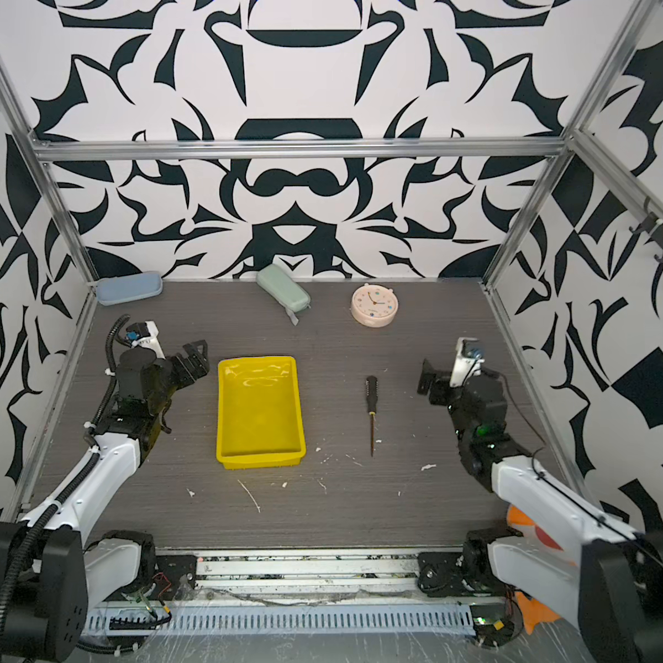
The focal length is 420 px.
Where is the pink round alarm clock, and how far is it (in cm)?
(373, 305), 114.2 cm
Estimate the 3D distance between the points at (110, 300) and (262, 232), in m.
0.477
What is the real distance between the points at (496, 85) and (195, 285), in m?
0.861
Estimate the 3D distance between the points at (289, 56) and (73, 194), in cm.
62.0
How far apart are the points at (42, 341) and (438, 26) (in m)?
1.090
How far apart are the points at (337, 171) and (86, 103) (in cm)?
57.6
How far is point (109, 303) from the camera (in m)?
1.190
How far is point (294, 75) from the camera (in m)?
0.854
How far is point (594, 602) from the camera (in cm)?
43.0
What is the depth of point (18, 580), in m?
0.439
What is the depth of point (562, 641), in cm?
69.2
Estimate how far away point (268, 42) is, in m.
0.800
